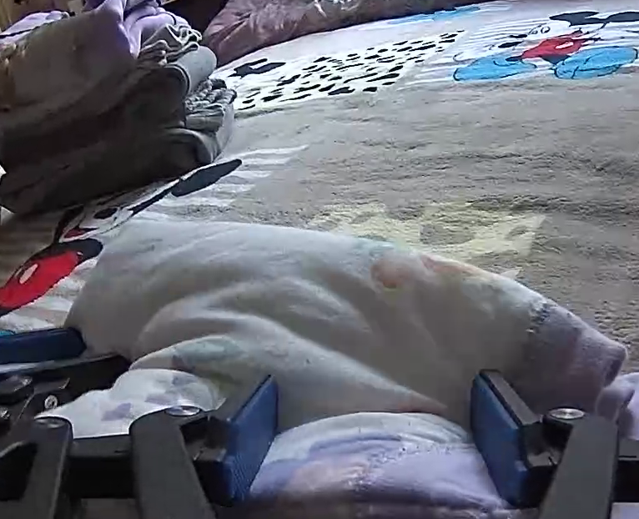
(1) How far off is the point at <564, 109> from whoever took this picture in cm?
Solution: Around 40.0 cm.
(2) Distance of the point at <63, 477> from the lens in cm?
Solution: I'd say 7.7 cm.
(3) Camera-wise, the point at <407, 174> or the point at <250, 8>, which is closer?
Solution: It's the point at <407, 174>.
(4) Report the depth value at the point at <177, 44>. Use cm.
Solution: Around 57.3 cm.
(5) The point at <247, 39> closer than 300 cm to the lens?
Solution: yes
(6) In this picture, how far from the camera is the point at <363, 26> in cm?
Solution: The camera is 122.3 cm from the point at <363, 26>.
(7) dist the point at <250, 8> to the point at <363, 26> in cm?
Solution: It's about 51.1 cm.
